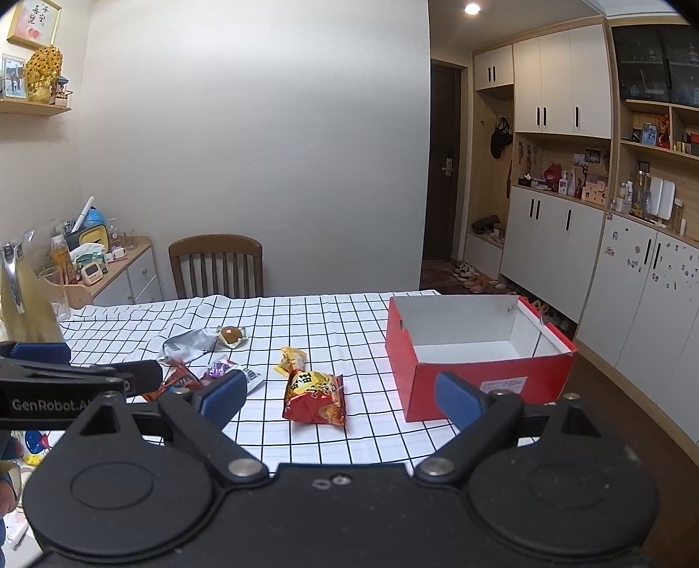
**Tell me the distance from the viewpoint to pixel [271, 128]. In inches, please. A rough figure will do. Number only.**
48

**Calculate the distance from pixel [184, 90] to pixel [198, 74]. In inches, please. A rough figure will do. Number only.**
4

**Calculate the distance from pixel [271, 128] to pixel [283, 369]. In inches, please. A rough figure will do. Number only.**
42

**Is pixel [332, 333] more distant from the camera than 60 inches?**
No.

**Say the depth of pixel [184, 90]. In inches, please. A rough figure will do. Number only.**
41

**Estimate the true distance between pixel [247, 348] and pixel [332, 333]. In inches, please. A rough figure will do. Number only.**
7

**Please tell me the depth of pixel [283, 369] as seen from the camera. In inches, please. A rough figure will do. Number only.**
22

